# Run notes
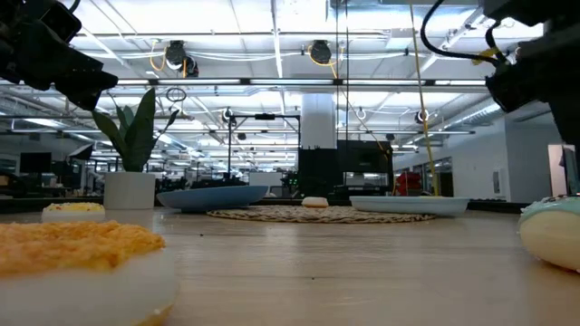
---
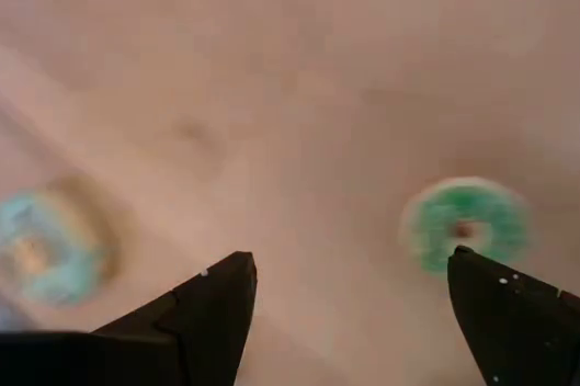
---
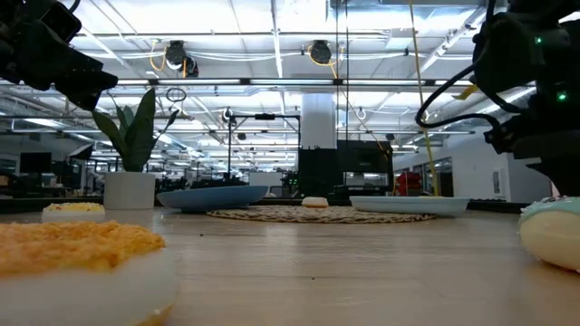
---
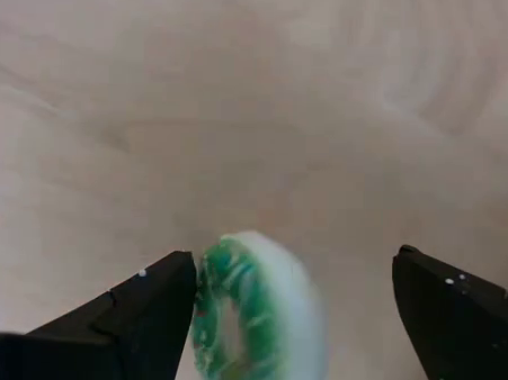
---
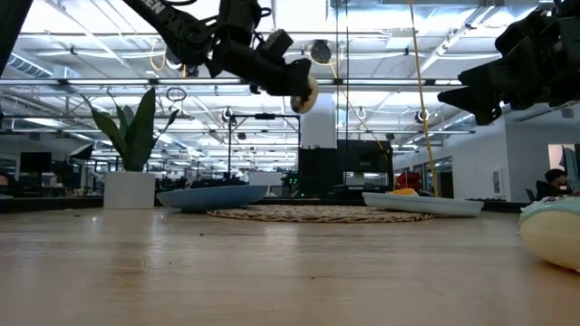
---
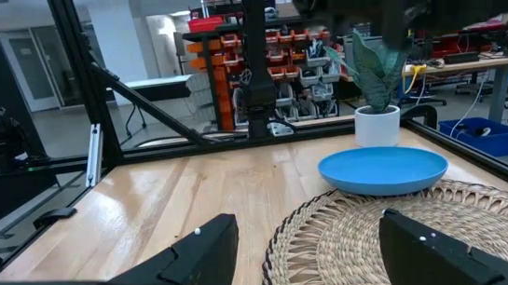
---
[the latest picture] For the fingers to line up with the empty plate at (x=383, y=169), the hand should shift 165 mm to the right.
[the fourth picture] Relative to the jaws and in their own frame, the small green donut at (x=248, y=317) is 13 mm to the left, 7 mm down and 18 mm back.
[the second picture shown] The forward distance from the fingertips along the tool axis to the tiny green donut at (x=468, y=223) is 52 mm.
